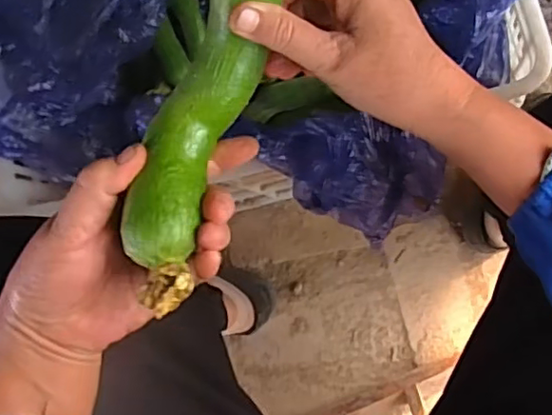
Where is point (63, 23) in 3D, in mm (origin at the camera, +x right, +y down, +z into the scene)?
(-207, -186, 625)

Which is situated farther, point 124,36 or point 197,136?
point 124,36

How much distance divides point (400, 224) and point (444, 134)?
62.2 centimetres

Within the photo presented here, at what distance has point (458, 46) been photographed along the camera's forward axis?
61.1 cm

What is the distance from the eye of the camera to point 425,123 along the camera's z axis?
0.312 meters

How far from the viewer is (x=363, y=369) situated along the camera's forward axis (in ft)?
2.948

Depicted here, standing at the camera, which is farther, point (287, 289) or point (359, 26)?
point (287, 289)

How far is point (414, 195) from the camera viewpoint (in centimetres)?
62.9

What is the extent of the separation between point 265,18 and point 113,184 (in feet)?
0.402

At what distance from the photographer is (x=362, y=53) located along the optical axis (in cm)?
31.1

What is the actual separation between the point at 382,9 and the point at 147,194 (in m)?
0.162

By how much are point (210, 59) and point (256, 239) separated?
0.618m

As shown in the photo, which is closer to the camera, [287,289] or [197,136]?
[197,136]

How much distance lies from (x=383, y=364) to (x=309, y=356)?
0.364 ft

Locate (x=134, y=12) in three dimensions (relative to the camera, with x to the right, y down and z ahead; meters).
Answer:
(-0.136, -0.193, 0.604)

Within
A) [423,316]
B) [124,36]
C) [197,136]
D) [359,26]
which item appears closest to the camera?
[359,26]

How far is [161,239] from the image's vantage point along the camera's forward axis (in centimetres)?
33.2

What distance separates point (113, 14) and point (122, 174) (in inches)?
12.81

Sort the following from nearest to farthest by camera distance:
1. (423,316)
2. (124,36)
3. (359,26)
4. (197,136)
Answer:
1. (359,26)
2. (197,136)
3. (124,36)
4. (423,316)

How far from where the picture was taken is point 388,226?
0.613 metres

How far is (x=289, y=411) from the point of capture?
91.3 centimetres

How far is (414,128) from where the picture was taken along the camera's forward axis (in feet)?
1.040

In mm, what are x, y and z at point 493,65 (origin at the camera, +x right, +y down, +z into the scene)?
(238, -155, 611)
